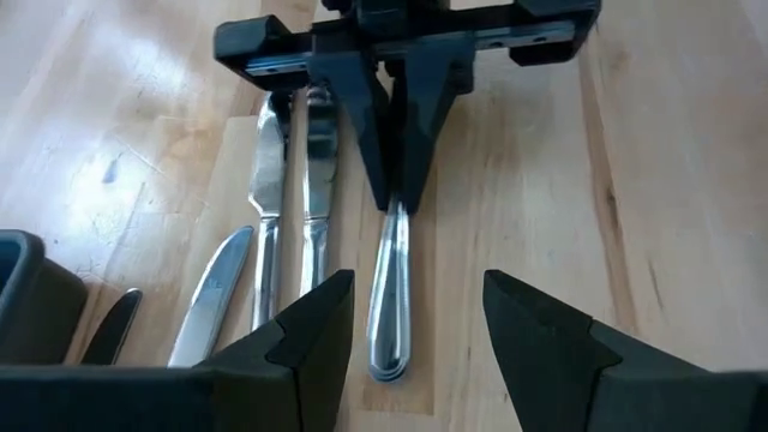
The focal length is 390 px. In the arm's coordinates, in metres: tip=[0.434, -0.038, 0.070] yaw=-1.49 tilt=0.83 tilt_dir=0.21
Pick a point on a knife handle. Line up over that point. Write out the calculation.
Knife handle: pixel (268, 246)
Going straight down, the gripper lands at: (434, 335)
Offset right in the picture: about -0.083 m
Offset up in the picture: about 0.047 m
Picture right, in the arm's axes = (cos(yaw), sin(yaw)) = (cos(-1.49), sin(-1.49)) = (0.081, -0.997)
Picture up, in the arm's axes = (-sin(yaw), cos(yaw)) = (0.997, 0.081)
Move = offset right * picture right + offset up * picture up = -0.083 * (0.081, -0.997) + 0.047 * (0.997, 0.081) = (0.040, 0.087) m
Goal = tip + move = (0.434, -0.038) + (0.040, 0.087) = (0.474, 0.049) m
Length of the move = sqrt(0.040^2 + 0.087^2) = 0.096 m
Lined up before moving (within 0.02 m)? 0.096 >= 0.02, so no
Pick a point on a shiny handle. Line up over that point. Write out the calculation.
Shiny handle: pixel (388, 313)
Going straight down, the gripper lands at: (434, 335)
Offset right in the picture: about -0.020 m
Offset up in the picture: about 0.010 m
Picture right, in the arm's axes = (cos(yaw), sin(yaw)) = (cos(-1.49), sin(-1.49)) = (0.081, -0.997)
Picture up, in the arm's axes = (-sin(yaw), cos(yaw)) = (0.997, 0.081)
Move = offset right * picture right + offset up * picture up = -0.020 * (0.081, -0.997) + 0.010 * (0.997, 0.081) = (0.008, 0.021) m
Goal = tip + move = (0.434, -0.038) + (0.008, 0.021) = (0.442, -0.017) m
Length of the move = sqrt(0.008^2 + 0.021^2) = 0.022 m
Lined up before moving (within 0.02 m)? 0.022 >= 0.02, so no
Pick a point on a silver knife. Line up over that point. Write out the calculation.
Silver knife: pixel (201, 325)
Going straight down, the gripper lands at: (434, 335)
Offset right in the picture: about -0.114 m
Offset up in the picture: about 0.007 m
Picture right, in the arm's axes = (cos(yaw), sin(yaw)) = (cos(-1.49), sin(-1.49)) = (0.081, -0.997)
Picture up, in the arm's axes = (-sin(yaw), cos(yaw)) = (0.997, 0.081)
Move = offset right * picture right + offset up * picture up = -0.114 * (0.081, -0.997) + 0.007 * (0.997, 0.081) = (-0.002, 0.114) m
Goal = tip + move = (0.434, -0.038) + (-0.002, 0.114) = (0.432, 0.076) m
Length of the move = sqrt((-0.002)^2 + 0.114^2) = 0.114 m
Lined up before moving (within 0.02 m)? 0.114 >= 0.02, so no
